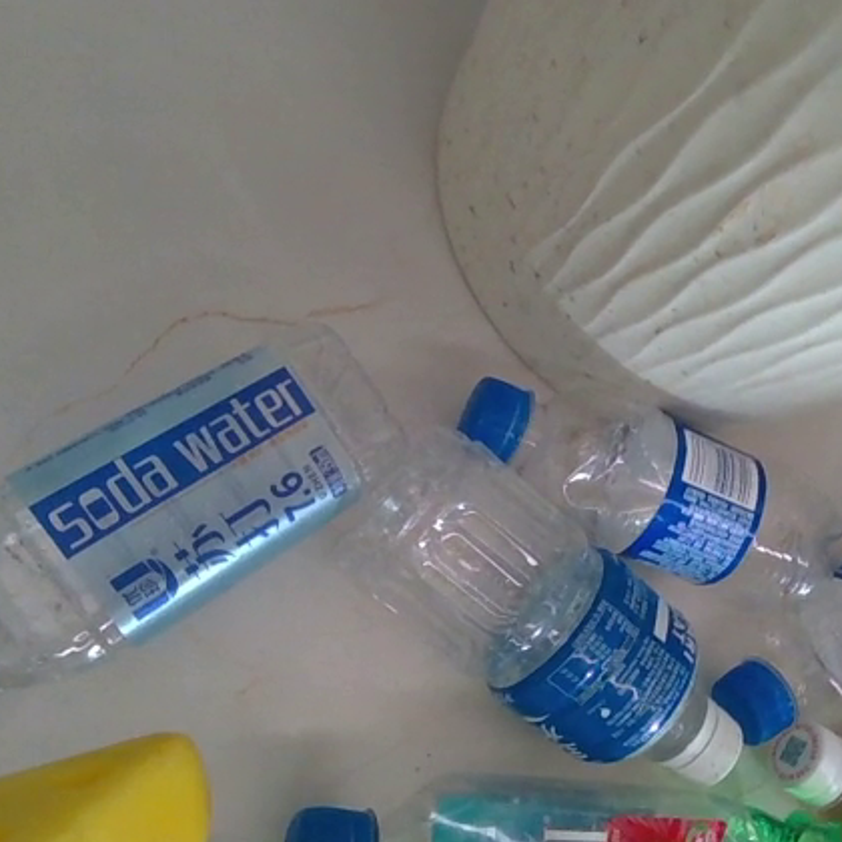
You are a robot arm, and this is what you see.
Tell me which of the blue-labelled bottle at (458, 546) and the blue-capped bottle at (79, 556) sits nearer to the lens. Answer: blue-capped bottle
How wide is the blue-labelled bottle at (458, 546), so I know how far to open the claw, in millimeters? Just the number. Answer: 61
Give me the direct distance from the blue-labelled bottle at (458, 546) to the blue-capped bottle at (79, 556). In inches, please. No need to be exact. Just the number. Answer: 4
